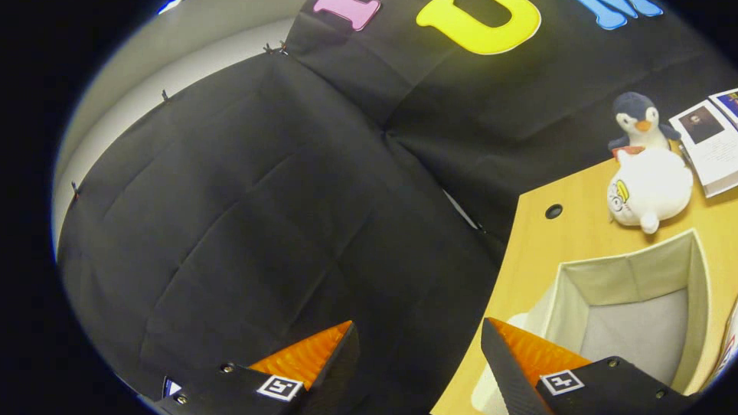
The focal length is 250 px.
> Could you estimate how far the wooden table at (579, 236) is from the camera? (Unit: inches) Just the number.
16.5
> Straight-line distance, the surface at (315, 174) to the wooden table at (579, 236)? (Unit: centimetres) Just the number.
78.9
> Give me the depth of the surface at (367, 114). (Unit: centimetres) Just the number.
94.9
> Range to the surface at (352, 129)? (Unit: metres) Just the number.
0.886
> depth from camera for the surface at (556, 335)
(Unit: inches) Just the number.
8.1
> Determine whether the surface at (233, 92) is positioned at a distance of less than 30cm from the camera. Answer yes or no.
No.
